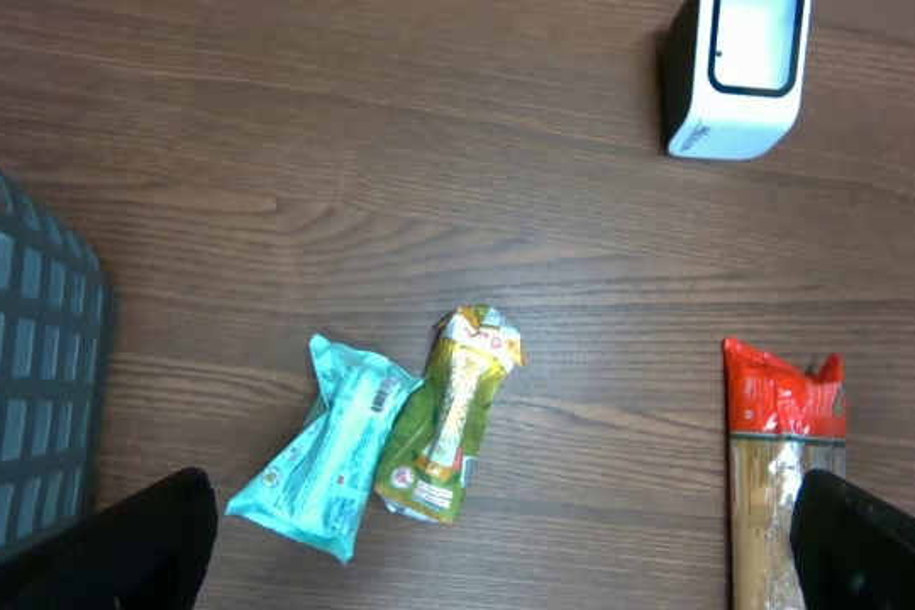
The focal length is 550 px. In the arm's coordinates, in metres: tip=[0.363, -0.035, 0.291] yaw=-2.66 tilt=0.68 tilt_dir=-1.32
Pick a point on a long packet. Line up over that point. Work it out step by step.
Long packet: at (431, 451)
Where the gripper would land: (416, 441)
Gap right in the picture ≈ 0.010 m
Gap up in the picture ≈ -0.005 m
Picture right, in the arm's axes = (cos(yaw), sin(yaw)) = (cos(-2.66), sin(-2.66)) = (-0.886, -0.463)
Picture up, in the arm's axes = (-sin(yaw), cos(yaw)) = (0.463, -0.886)
Move = gap right · picture right + gap up · picture up = 0.010 · (-0.886, -0.463) + (-0.005) · (0.463, -0.886) = (-0.011, 0.000) m
Goal = tip + move = (0.363, -0.035) + (-0.011, 0.000) = (0.352, -0.035) m
Distance to move = √((-0.011)² + 0.000²) = 0.011 m
Already lined up (within 0.02 m)? 0.011 < 0.02, so yes
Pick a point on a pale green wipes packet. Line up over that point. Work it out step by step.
Pale green wipes packet: at (307, 497)
Where the gripper would land: (416, 441)
Gap right in the picture ≈ -0.065 m
Gap up in the picture ≈ -0.034 m
Picture right, in the arm's axes = (cos(yaw), sin(yaw)) = (cos(-2.66), sin(-2.66)) = (-0.886, -0.463)
Picture up, in the arm's axes = (-sin(yaw), cos(yaw)) = (0.463, -0.886)
Move = gap right · picture right + gap up · picture up = -0.065 · (-0.886, -0.463) + (-0.034) · (0.463, -0.886) = (0.042, 0.060) m
Goal = tip + move = (0.363, -0.035) + (0.042, 0.060) = (0.405, 0.025) m
Distance to move = √(0.042² + 0.060²) = 0.073 m
Already lined up (within 0.02 m)? 0.073 ≥ 0.02, so no
